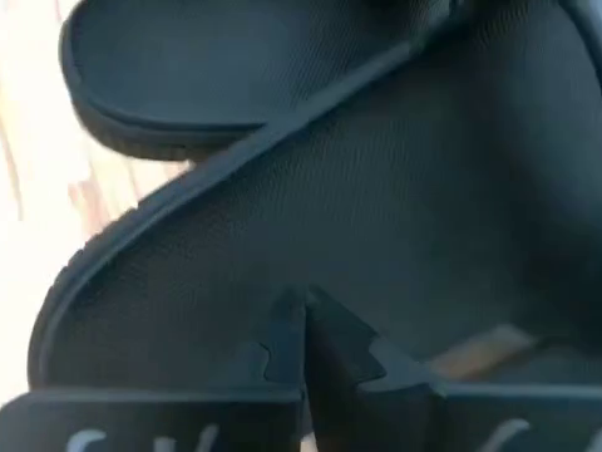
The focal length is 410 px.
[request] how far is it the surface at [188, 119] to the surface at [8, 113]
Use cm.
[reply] roughly 28.9 centimeters
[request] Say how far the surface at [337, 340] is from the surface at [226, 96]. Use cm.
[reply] roughly 12.2 centimeters
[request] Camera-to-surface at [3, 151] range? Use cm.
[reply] roughly 32.0 centimeters
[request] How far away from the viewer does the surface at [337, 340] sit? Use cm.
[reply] roughly 7.4 centimeters
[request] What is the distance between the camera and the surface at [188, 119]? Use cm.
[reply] roughly 15.6 centimeters
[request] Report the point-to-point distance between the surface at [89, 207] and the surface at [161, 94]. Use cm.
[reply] roughly 19.7 centimeters
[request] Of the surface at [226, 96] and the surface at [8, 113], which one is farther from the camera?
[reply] the surface at [8, 113]
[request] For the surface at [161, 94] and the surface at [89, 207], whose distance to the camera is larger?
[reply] the surface at [89, 207]
